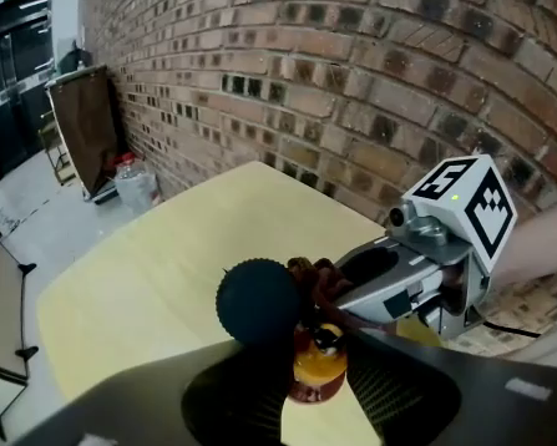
(1) Measure the surface at (x=455, y=104) to the surface at (x=314, y=241), straight line. (in m) Round it.
Solution: 0.35 m
(2) Calculate the distance from the surface at (x=420, y=138) to the surface at (x=400, y=141). (in m) Round it.
Solution: 0.04 m
(3) In the actual world, the surface at (x=467, y=305) is how far from the surface at (x=180, y=92), in m? Round it.
Solution: 0.95 m
(4) Give me the depth of the surface at (x=400, y=141). (in m) Round it.
Solution: 0.29 m
